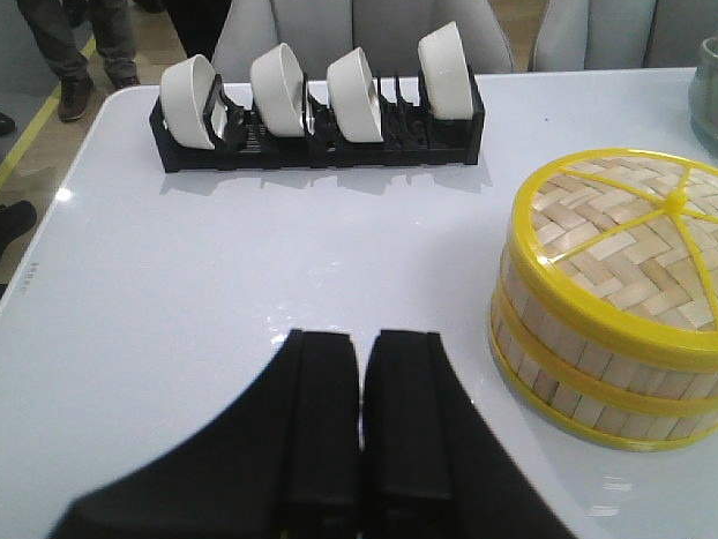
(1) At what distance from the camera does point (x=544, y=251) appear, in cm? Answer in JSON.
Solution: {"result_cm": 41.6}
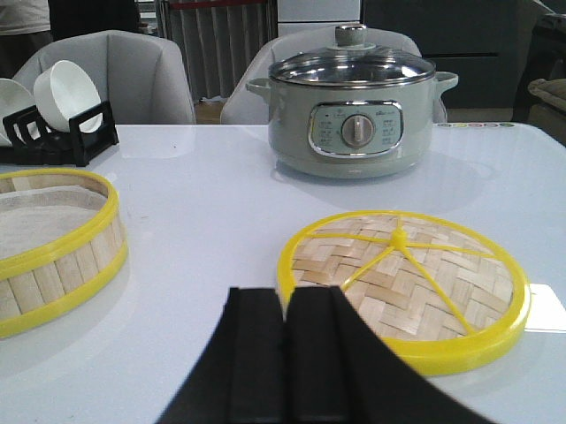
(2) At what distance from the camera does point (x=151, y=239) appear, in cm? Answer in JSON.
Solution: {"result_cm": 49.5}
